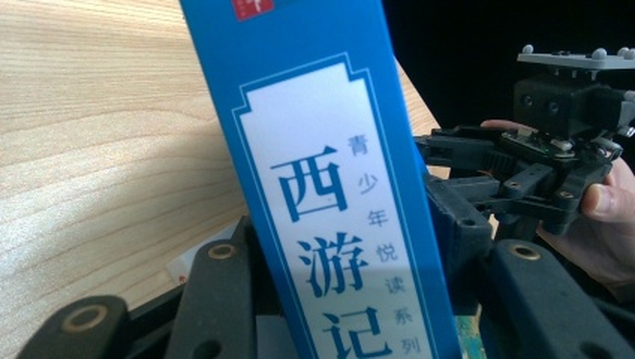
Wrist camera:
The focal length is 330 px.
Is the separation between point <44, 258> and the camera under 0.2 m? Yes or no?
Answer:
Yes
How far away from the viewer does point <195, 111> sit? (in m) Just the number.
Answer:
0.171
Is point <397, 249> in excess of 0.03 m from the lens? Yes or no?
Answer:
Yes
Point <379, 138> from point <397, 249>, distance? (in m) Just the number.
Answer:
0.022
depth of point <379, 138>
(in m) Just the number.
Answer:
0.060
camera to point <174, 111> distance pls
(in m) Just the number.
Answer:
0.162
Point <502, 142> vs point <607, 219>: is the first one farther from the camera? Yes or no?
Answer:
Yes
